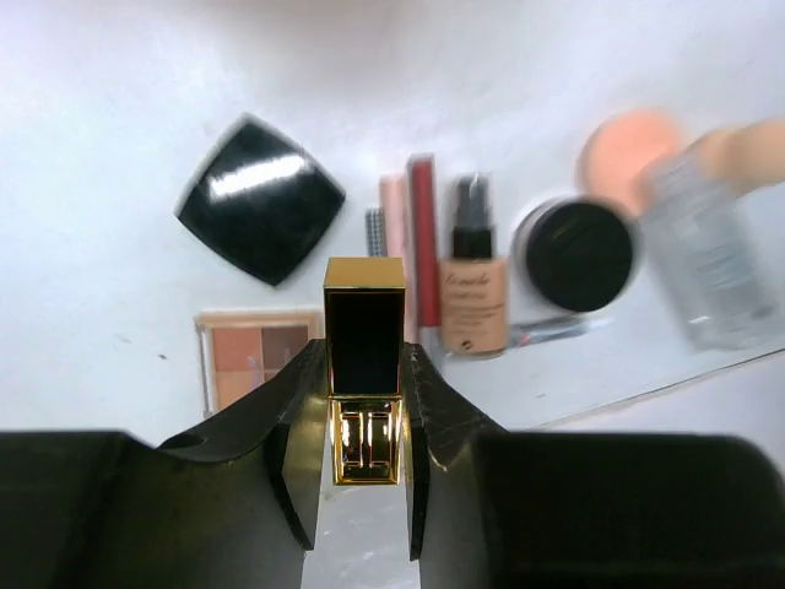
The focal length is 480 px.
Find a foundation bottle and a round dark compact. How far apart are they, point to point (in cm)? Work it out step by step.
Foundation bottle: pixel (472, 279), depth ≈ 24.6 cm
Round dark compact: pixel (577, 248), depth ≈ 25.4 cm
Difference in the image plane ≈ 5.9 cm
Depth difference = 25.4 − 24.6 = 0.8 cm
Total distance = √(difference in the image plane² + depth difference²) = √(5.9² + 0.8²) = 6.0 cm
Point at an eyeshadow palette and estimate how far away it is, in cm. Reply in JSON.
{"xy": [247, 346], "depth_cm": 27.1}
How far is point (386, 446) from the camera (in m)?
0.156
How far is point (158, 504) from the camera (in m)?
0.045
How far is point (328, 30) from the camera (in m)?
0.242
